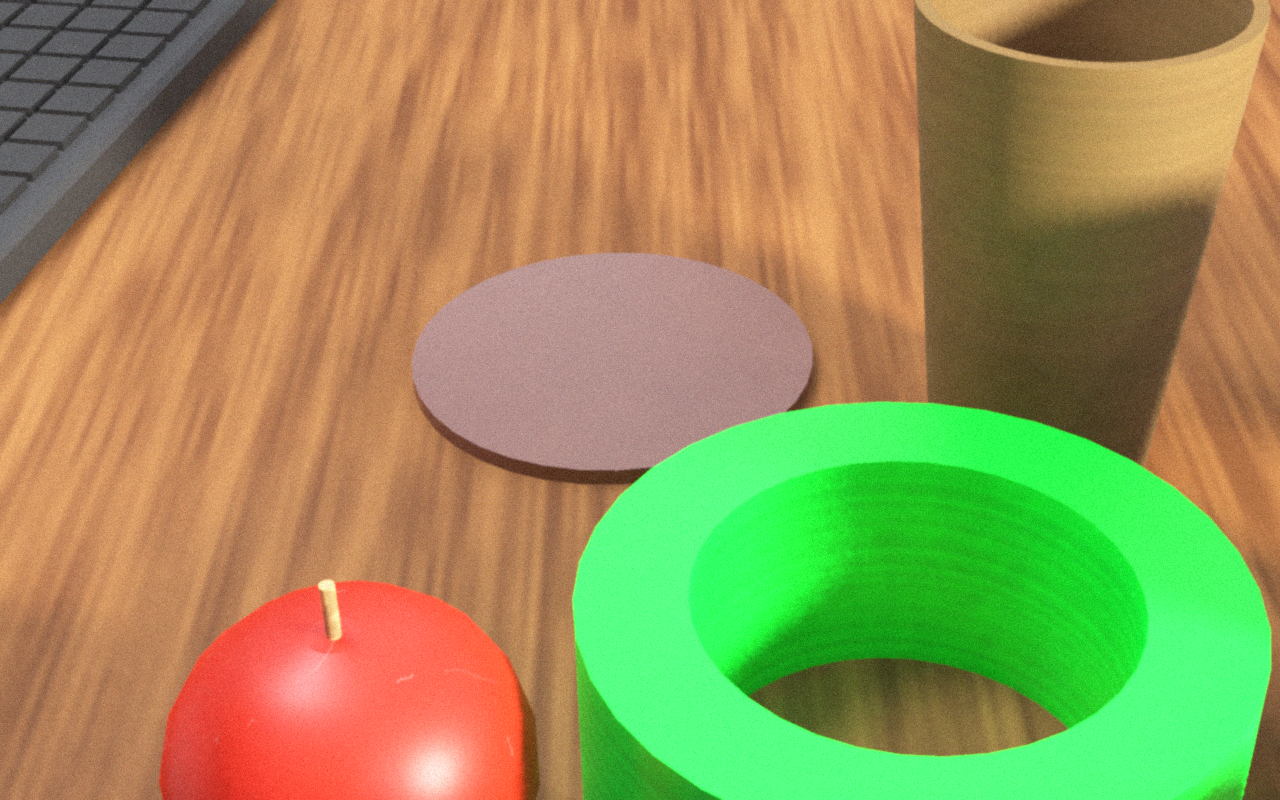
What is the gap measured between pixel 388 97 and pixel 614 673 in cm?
33.1

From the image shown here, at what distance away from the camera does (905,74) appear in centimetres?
60.4

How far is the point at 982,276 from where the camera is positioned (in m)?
0.381

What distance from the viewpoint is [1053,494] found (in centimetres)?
34.2

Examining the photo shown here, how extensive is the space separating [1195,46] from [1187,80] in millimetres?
48

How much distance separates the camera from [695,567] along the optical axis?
330 millimetres

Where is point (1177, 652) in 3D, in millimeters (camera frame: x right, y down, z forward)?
(86, 40, 307)

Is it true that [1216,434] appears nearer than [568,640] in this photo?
No

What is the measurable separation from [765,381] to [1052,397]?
0.272ft

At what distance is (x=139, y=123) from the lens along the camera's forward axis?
1.849ft

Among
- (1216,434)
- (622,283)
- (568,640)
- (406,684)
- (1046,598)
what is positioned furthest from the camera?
(622,283)

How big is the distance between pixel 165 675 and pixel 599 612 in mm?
108

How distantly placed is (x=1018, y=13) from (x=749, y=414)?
10.8 cm

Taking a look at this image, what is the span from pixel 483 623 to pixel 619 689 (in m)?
0.092

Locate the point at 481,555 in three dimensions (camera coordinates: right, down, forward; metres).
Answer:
(-0.034, 0.033, 0.408)

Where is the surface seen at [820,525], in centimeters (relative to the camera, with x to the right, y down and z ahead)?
(3.4, 2.3, 35.7)

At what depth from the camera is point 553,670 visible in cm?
37.7

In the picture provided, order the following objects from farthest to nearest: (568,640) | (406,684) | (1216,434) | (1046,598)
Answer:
(1216,434) → (568,640) → (1046,598) → (406,684)

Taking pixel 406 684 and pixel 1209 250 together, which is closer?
pixel 406 684

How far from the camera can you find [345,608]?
30.7 cm

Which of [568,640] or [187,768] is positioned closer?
[187,768]

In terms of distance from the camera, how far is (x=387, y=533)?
415 millimetres

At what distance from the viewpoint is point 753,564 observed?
35.2cm
